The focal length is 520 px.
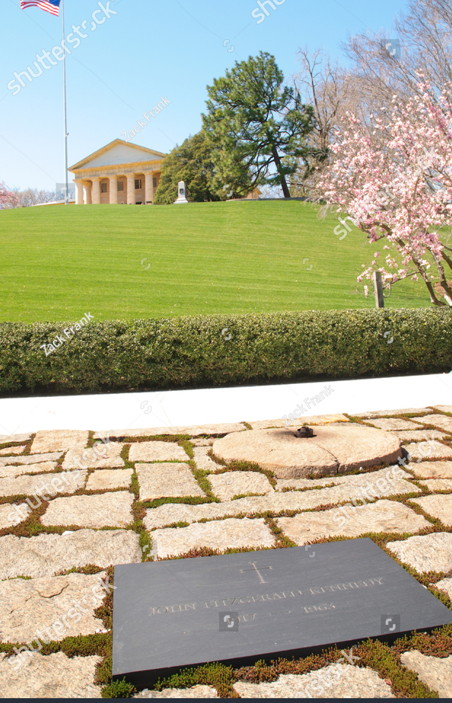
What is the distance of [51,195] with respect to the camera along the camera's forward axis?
6682 cm

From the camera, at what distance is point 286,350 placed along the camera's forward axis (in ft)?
26.7

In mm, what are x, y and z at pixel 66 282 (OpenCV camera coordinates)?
(-4404, -1912, 14245)

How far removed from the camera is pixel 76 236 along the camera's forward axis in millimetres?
19947

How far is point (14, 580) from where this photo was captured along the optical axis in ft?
8.78

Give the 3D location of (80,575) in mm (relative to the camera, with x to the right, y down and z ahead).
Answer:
(-771, 1188, 2713)

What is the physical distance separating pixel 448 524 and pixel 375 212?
26.6 feet

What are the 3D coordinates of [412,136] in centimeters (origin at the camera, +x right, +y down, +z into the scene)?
(363, -420, 1009)

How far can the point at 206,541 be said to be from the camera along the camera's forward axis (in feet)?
10.00

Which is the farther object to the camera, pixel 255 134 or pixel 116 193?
pixel 116 193

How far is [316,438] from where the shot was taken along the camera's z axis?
463cm

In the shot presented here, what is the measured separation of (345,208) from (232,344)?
556 cm

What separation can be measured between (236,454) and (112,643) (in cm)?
232

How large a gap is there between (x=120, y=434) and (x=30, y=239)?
16.1 metres

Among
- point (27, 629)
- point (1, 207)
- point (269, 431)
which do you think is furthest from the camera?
point (1, 207)

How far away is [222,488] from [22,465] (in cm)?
182

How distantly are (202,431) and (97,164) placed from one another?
55391 mm

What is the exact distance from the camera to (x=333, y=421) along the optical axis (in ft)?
18.3

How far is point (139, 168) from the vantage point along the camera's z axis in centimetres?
5290

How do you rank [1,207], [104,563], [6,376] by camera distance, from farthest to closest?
1. [1,207]
2. [6,376]
3. [104,563]

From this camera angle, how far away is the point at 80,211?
26597 mm

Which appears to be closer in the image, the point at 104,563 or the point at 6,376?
the point at 104,563

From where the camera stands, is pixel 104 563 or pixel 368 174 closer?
pixel 104 563
